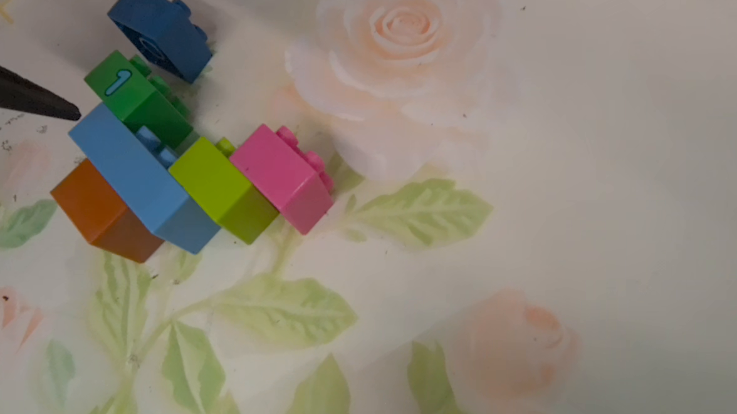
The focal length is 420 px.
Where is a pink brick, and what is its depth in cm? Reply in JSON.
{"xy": [287, 175], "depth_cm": 16.0}
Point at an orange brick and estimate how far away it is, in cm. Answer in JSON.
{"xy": [94, 208], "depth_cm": 16.7}
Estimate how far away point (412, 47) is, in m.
0.21
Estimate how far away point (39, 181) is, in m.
0.21
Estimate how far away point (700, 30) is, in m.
0.19
